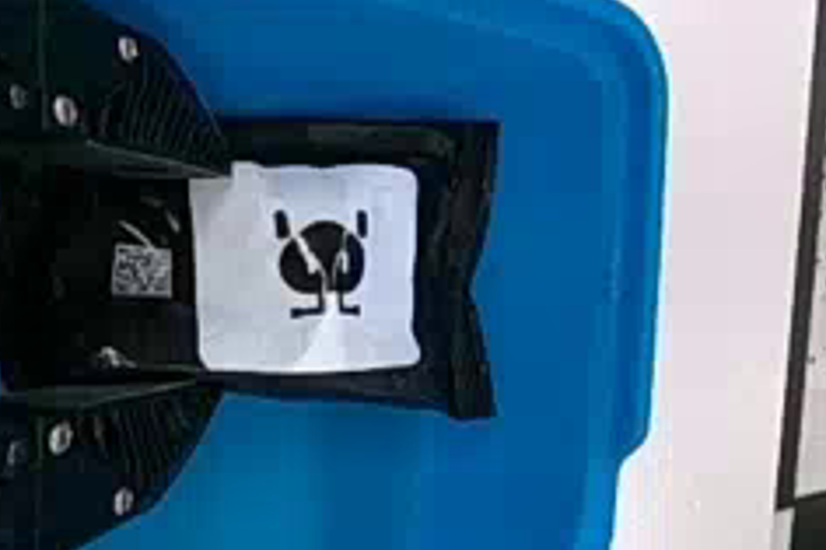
Measured across, the white label comes to 6 centimeters.
The distance from the camera to the white label is 21 centimeters.
